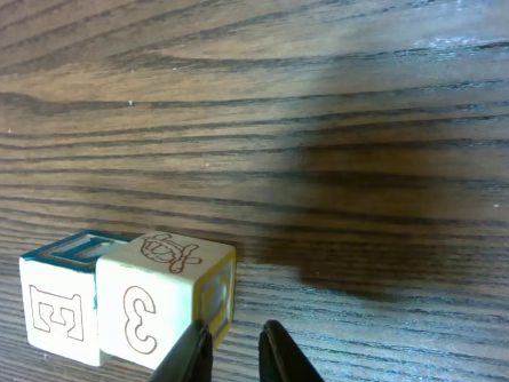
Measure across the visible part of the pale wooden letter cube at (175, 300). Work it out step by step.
True size ≈ 4.0 cm
Edge pixels: (98, 300), (232, 300)
Apparent size = 232 - 98 = 134 px
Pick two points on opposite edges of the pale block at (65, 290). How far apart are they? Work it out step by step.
True size ≈ 3.9 cm
Edge pixels: (54, 352), (76, 234)
Apparent size = √((76 - 54)² + (352 - 234)²) = 120 px
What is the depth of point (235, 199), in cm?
11.5
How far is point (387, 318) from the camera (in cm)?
10.5
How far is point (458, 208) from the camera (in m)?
0.093
